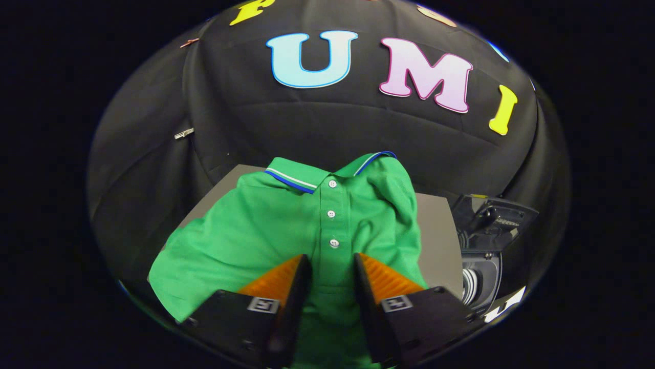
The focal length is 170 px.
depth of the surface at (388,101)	51.4 cm
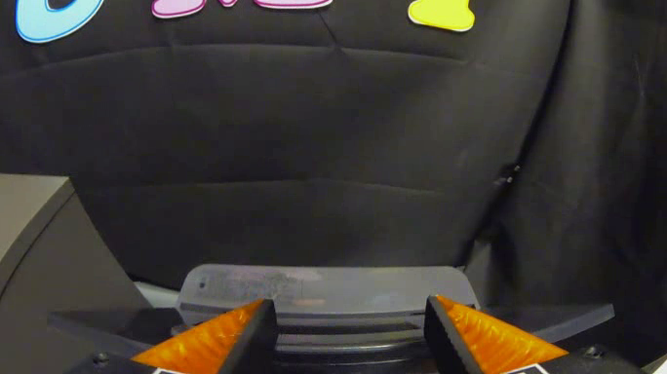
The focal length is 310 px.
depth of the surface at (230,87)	60.4 cm
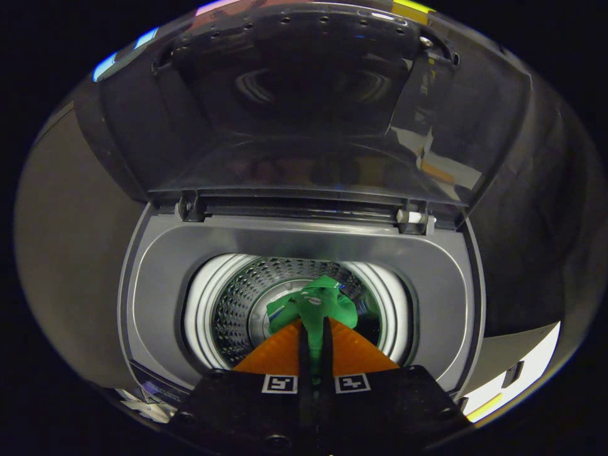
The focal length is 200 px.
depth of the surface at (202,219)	18.2 cm
